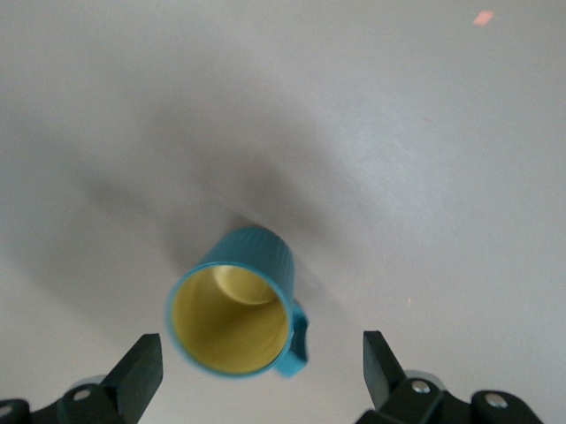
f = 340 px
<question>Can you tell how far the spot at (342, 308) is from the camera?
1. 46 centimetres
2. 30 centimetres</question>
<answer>2</answer>
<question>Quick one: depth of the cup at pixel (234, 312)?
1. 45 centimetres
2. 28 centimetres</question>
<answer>2</answer>
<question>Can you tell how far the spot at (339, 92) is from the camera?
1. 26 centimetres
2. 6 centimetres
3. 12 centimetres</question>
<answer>1</answer>
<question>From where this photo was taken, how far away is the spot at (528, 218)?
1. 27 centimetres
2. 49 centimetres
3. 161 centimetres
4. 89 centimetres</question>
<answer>1</answer>
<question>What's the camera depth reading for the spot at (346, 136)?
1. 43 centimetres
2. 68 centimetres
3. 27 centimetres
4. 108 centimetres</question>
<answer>3</answer>
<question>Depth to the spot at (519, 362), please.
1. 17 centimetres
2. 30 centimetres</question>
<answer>2</answer>
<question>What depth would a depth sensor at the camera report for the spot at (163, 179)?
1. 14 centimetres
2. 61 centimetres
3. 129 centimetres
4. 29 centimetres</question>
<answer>4</answer>
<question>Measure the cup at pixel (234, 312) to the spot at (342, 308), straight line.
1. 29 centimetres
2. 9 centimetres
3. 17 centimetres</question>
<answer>2</answer>
